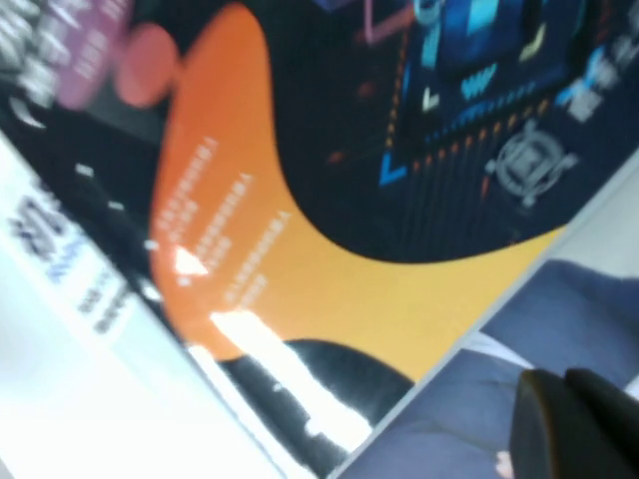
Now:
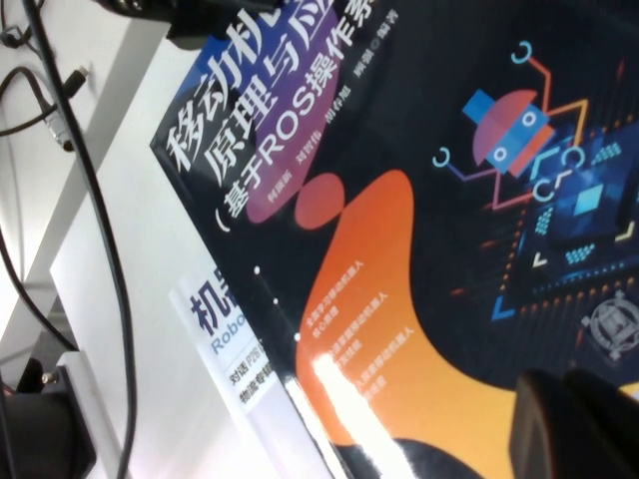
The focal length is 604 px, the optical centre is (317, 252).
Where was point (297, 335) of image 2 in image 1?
[148, 243]
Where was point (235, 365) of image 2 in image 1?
[84, 293]
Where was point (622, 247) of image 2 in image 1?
[530, 64]
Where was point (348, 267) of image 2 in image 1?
[198, 148]
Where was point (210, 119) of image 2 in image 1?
out of view
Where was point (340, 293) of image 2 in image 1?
[194, 183]
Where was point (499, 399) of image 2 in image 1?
[399, 275]
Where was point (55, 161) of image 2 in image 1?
out of view
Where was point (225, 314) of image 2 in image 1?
[60, 234]
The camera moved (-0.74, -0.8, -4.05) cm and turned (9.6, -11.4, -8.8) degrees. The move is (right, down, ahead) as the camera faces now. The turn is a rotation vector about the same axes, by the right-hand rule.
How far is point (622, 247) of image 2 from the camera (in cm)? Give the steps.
Match in image 1: (530, 64)
Lens distortion: small
With the camera's turn undone = (530, 64) rotated by (-9.6, 11.4, 8.8) degrees = (688, 203)
Disparity in x = 688 − 622 = 66 px
Pixels from centre = 688 − 317 = 371 px
Depth = (focal length × move right − pixels from centre × move ahead) ÷ disparity = (604 × (-0.74) − 371 × (-4.05)) ÷ 66 = (-446.96 − (-1502.55)) ÷ 66 = 1055.59 ÷ 66 = 16.0 cm
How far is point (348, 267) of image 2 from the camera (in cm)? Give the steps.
Match in image 1: (198, 148)
Lens distortion: small
With the camera's turn undone = (198, 148) rotated by (-9.6, 11.4, 8.8) degrees = (329, 244)
Disparity in y = 244 − 267 = -23 px
Pixels from centre = 244 − 252 = -8 px
Depth = (focal length × move down − pixels from centre × move ahead) ÷ disparity = (604 × (-0.8) − (-8) × (-4.05)) ÷ (-23) = (-483.2 − 32.4) ÷ (-23) = -515.6 ÷ (-23) = 22.4 cm
